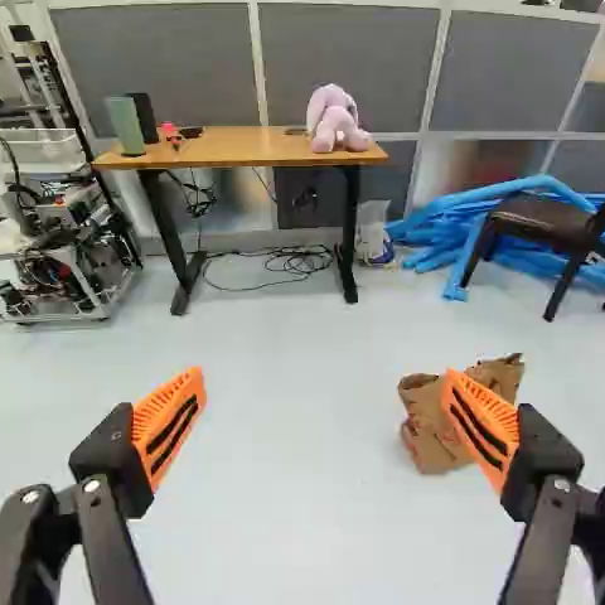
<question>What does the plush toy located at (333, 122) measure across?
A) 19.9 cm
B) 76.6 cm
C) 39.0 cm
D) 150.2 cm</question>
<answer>A)</answer>
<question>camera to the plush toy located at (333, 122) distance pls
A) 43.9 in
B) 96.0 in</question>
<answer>A)</answer>
